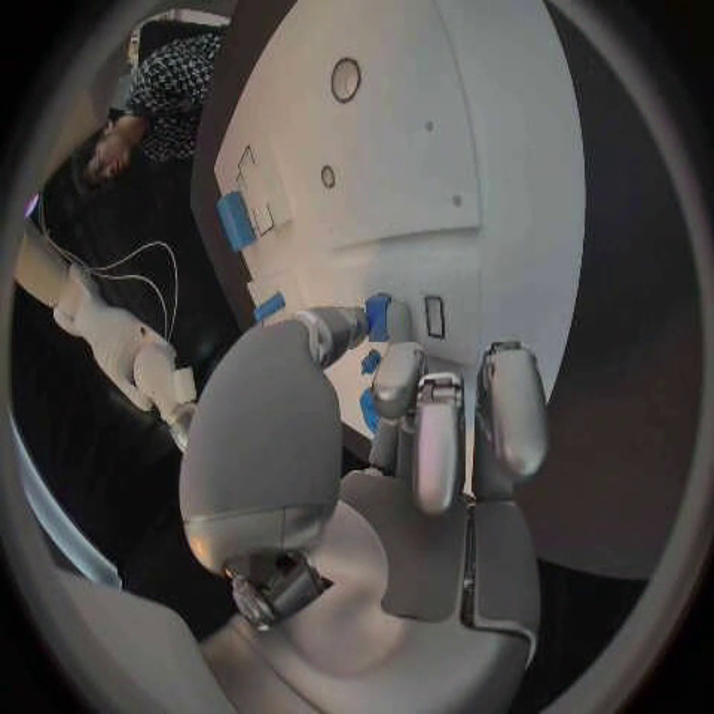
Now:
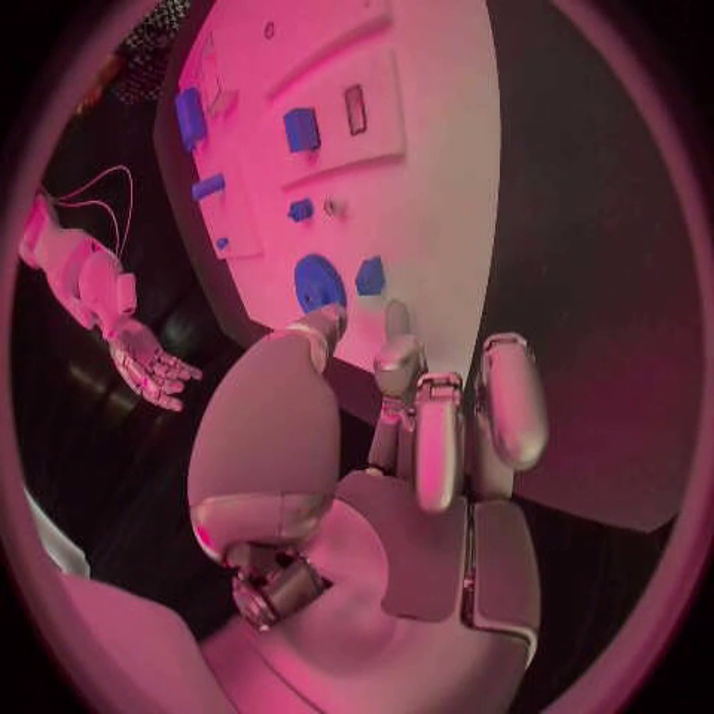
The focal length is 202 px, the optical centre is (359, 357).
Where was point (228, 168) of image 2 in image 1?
[286, 289]
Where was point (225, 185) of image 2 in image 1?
[285, 304]
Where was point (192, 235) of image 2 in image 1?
[240, 308]
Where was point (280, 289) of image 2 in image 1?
[341, 393]
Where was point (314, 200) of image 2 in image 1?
[384, 353]
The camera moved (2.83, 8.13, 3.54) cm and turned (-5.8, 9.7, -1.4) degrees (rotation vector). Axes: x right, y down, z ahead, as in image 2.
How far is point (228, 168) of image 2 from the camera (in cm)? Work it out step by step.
In image 1: (286, 289)
Lens distortion: too large to triangulate
Depth by eye ≈ 15.7 cm
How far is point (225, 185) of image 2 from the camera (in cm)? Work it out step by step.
In image 1: (285, 304)
Lens distortion: too large to triangulate
Depth by eye ≈ 16.8 cm
